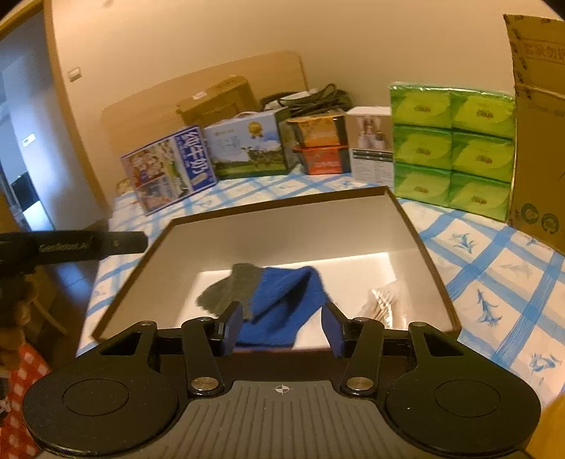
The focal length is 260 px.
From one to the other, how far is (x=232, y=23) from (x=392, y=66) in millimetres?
1072

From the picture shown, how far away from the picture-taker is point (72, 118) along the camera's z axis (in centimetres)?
110.4

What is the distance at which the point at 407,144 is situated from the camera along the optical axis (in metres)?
0.472

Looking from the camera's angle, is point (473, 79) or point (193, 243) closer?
point (193, 243)

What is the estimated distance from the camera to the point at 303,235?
39.8 cm

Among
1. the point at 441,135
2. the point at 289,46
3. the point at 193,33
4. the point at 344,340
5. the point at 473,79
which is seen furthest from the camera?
the point at 289,46

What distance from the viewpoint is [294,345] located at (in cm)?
29.1

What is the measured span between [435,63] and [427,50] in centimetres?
6.8

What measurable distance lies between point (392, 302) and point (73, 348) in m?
1.617

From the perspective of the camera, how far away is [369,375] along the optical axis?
2.54 inches

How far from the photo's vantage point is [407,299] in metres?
0.287

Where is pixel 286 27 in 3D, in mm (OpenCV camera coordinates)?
(30, -1497, 1382)

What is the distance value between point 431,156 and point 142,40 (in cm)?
169.5

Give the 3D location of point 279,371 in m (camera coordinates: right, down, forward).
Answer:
(-0.002, 0.097, 0.183)

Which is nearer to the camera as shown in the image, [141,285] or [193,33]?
[141,285]

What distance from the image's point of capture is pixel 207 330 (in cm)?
10.2

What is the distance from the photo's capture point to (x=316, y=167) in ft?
2.434

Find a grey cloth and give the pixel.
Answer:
(226, 290)

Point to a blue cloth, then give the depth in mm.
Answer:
[283,304], 311 mm
